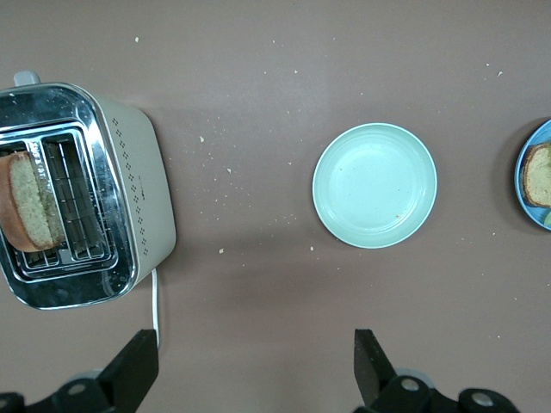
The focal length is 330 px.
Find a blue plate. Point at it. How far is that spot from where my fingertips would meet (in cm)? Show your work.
Where the fingertips would meet: at (257, 336), depth ~ 16.4 cm
Blue plate: at (374, 188), depth ~ 54.5 cm
Forward = object depth - fingertip depth = 54.5 - 16.4 = 38.1 cm
Right of the fingertips ~ 16.7 cm
Down from the fingertips ~ -9.7 cm
Straight-line distance = sqrt(forward**2 + right**2 + down**2) = sqrt(38.1**2 + 16.7**2 + (-9.7)**2) = 42.7 cm
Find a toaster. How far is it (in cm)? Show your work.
Pixel: (90, 145)
Edge pixels: (87, 92), (87, 305)
Span in the image = 305 - 92 = 213 px
Actual span ~ 23.7 cm
Distance from the camera = focal length * actual span / span in the image = 330 * 23.7 / 213 = 36.7 cm
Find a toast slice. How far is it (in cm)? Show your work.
Pixel: (31, 224)
Edge pixels: (9, 155), (39, 250)
Span in the image = sqrt((39 - 9)**2 + (250 - 155)**2) = 100 px
Actual span ~ 9.9 cm
Distance from the camera = focal length * actual span / span in the image = 330 * 9.9 / 100 = 32.7 cm
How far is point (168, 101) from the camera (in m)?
0.522
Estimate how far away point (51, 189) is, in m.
0.363
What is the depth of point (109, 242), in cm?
37.2
